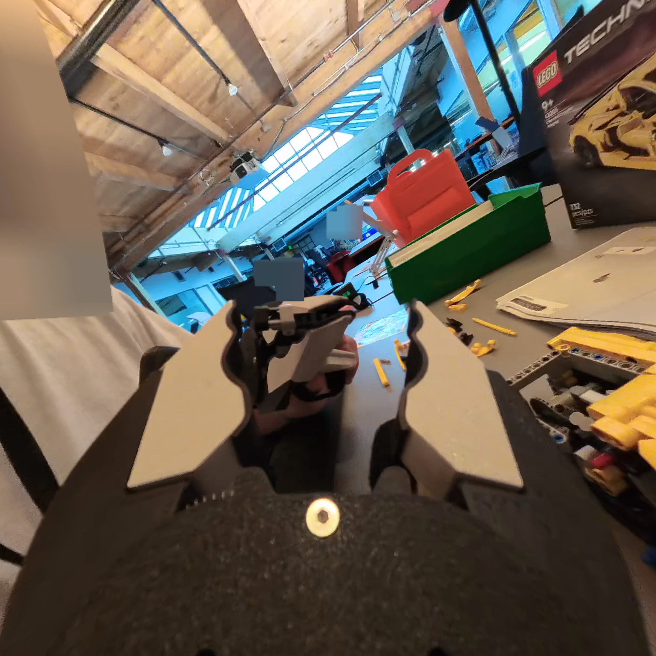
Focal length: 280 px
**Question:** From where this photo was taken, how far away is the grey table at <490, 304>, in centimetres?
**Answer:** I'd say 42 cm.

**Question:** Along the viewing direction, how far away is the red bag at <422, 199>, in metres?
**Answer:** It's about 1.00 m away.

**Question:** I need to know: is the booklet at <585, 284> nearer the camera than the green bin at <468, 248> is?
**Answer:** yep

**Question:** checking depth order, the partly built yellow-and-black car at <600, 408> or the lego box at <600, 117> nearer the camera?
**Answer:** The partly built yellow-and-black car, by the look of it.

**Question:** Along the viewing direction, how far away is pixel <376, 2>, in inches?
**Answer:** It's 149 in away.

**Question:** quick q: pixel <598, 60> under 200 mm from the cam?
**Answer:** nope

